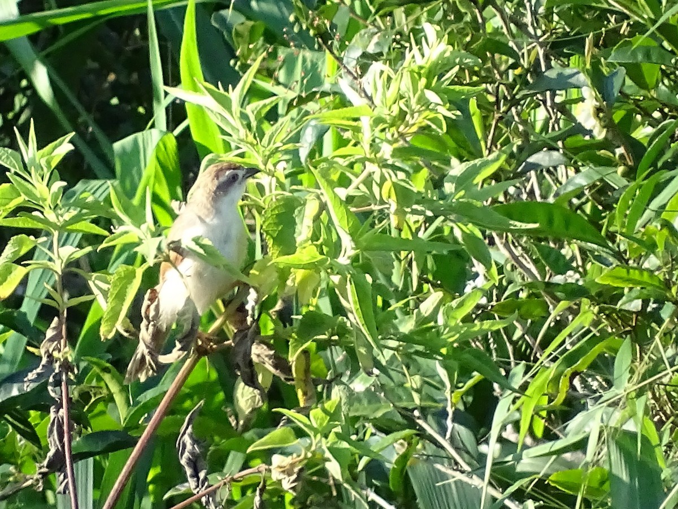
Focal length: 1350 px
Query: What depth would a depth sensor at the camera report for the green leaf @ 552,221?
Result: 72.4 cm.
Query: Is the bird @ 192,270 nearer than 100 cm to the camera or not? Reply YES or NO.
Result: YES.
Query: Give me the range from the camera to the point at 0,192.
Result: 65.8 cm.
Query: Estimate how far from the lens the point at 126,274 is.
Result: 63.6 cm.
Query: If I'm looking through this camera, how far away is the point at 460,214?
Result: 63.3 cm.
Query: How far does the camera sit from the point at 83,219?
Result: 66.5 cm.
